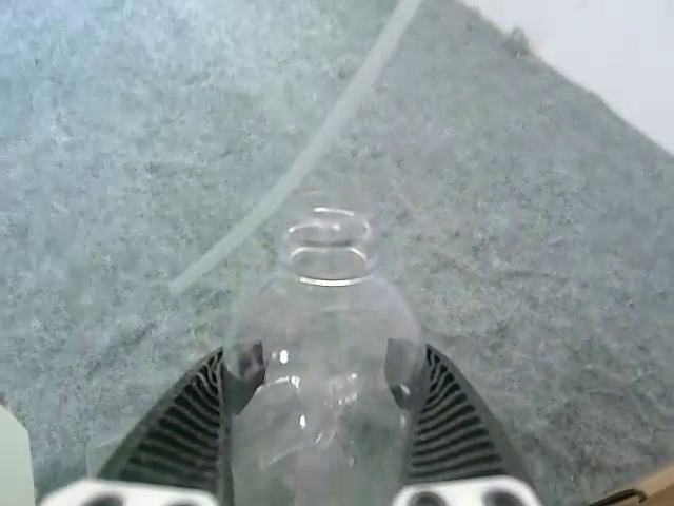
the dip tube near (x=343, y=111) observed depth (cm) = 34.8
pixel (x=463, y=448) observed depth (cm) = 9.0
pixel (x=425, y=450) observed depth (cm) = 9.3
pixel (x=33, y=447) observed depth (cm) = 19.9
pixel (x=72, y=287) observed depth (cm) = 24.3
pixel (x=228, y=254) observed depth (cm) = 26.5
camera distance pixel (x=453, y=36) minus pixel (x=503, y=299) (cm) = 16.2
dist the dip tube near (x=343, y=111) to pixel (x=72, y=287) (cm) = 21.2
